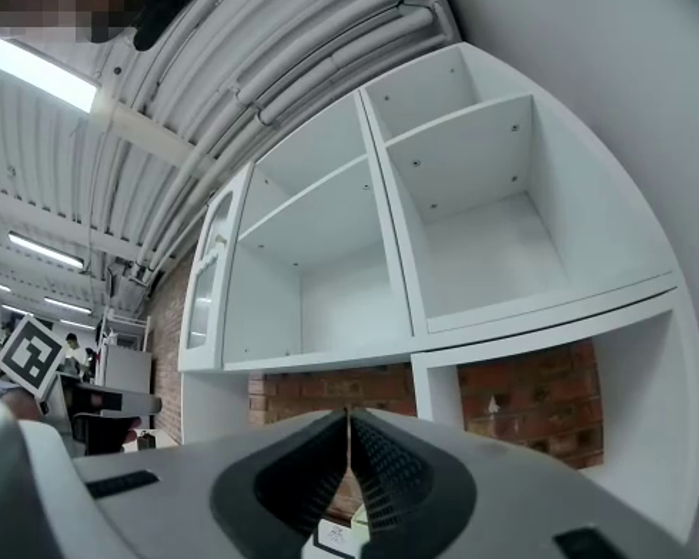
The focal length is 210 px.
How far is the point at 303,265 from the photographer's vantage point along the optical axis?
677 mm

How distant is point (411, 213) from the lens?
34.4cm

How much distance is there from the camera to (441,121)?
0.29 m

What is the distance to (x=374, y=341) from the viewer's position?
50.4cm

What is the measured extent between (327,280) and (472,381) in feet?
1.54

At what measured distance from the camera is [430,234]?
50.6cm

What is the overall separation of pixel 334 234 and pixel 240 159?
127.5 cm

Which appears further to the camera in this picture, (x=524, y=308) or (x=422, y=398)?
(x=422, y=398)

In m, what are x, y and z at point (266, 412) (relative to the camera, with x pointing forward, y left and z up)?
(0.704, 0.326, -0.509)

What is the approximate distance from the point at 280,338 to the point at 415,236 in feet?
1.45

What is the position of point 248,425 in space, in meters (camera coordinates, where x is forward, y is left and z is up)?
(0.633, 0.370, -0.523)

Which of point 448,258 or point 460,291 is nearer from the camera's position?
point 460,291

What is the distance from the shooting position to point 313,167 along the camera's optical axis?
69.6 cm

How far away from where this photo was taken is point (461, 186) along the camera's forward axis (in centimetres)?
41.1

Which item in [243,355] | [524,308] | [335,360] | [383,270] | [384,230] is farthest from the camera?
[383,270]

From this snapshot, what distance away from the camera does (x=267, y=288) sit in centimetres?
57.9

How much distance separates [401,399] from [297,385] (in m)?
0.37

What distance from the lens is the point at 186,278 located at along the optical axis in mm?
1800

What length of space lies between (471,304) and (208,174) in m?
1.72

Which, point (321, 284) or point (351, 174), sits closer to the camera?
point (351, 174)

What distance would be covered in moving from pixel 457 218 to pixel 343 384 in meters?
0.54

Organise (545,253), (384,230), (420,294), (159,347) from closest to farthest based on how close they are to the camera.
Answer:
(420,294)
(384,230)
(545,253)
(159,347)

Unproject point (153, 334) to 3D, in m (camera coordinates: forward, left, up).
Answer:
(2.210, 2.609, -0.656)
